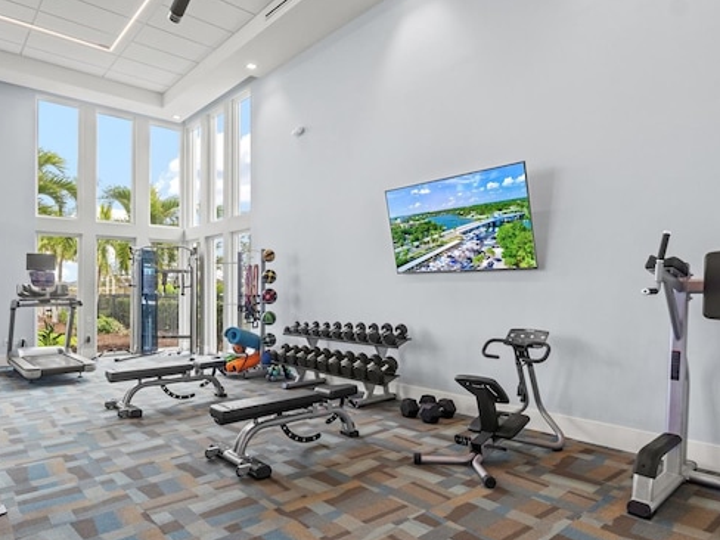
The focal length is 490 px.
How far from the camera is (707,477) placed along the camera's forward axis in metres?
2.78

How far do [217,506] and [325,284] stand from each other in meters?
3.58

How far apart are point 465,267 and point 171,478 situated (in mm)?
2772

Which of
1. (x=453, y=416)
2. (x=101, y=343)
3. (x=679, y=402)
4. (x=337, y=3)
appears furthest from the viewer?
(x=101, y=343)

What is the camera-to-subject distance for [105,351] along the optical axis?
8.29m

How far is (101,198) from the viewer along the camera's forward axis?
324 inches

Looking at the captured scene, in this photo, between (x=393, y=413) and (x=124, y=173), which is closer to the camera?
(x=393, y=413)

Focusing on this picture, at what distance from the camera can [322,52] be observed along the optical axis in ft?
19.7

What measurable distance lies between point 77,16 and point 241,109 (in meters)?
2.60

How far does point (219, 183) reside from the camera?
844 centimetres

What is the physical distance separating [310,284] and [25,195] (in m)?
4.88

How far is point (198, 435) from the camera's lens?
3.67 meters

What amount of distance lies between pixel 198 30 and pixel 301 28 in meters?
1.48

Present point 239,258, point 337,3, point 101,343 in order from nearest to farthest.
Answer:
point 337,3 → point 239,258 → point 101,343

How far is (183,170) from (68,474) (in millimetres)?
7282

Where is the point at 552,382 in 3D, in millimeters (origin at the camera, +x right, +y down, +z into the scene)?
(1452, 858, 3798)

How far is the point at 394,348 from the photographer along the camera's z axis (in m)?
4.92

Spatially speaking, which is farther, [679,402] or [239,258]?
[239,258]

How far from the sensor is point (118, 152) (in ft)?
28.0

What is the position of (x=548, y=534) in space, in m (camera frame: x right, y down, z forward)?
(0.85, 1.20, 2.25)

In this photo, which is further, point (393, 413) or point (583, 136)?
point (393, 413)

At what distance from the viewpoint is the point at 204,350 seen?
834 centimetres

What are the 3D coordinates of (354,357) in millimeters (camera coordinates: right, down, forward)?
(-56, 862, 4817)
